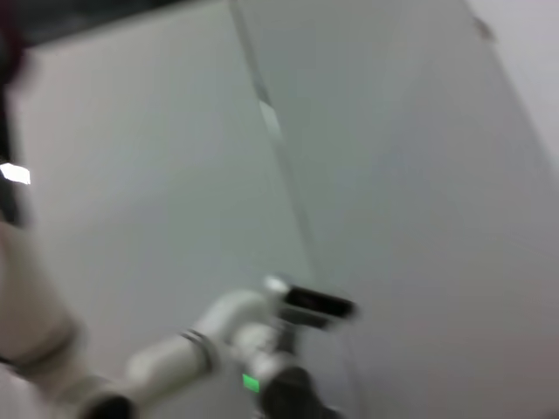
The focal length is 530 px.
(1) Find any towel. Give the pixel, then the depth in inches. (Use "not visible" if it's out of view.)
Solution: not visible
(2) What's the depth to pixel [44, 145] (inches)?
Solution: The camera is 28.8 inches from pixel [44, 145].
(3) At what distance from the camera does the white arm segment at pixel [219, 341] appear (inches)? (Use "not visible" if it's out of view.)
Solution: It's roughly 21.8 inches from the lens.
